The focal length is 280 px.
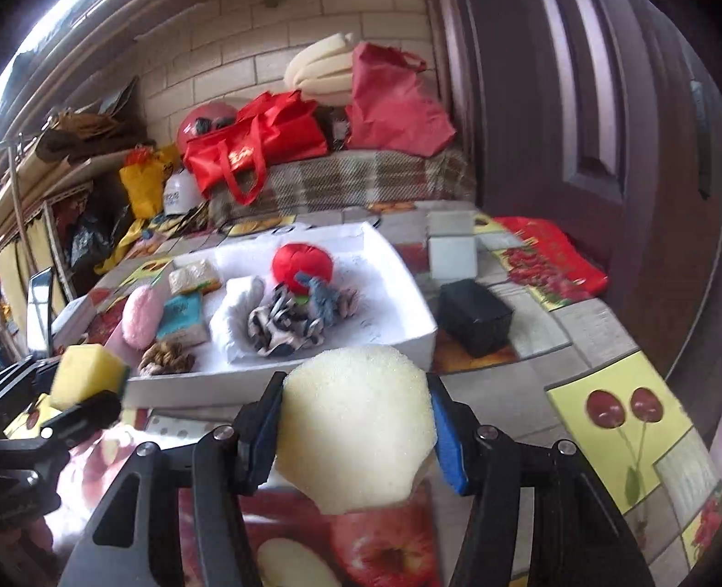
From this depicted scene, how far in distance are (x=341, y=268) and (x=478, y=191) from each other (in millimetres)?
545

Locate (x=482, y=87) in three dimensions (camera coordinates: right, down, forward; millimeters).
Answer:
(312, -531, 533)

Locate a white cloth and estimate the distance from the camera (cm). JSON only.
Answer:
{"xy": [235, 310], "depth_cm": 21.1}

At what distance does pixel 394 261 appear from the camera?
28.3 cm

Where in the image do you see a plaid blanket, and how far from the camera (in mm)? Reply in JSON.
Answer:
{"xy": [359, 182], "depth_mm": 680}

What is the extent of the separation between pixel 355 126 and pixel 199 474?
0.759 meters

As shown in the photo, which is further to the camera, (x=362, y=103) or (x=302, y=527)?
(x=362, y=103)

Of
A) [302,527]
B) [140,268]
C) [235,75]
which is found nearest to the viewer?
[302,527]

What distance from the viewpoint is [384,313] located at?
271mm

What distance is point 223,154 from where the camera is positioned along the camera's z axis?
62.5 cm

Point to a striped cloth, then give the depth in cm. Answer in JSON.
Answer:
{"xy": [281, 326], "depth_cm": 21.2}

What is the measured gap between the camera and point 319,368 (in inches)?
4.30

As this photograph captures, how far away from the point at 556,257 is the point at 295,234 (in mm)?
561

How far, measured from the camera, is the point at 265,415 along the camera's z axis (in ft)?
0.277

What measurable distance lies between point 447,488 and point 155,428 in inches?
8.48

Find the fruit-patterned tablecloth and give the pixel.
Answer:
[612, 407]

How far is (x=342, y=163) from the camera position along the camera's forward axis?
2.170 feet

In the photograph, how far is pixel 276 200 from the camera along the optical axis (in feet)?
2.323

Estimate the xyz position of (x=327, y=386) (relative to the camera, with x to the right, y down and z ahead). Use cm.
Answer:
(-1.3, 3.5, 10.3)

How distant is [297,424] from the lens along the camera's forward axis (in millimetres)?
94

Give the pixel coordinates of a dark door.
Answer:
(589, 108)

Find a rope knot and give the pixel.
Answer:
(166, 358)

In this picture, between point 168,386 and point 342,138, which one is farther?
point 342,138
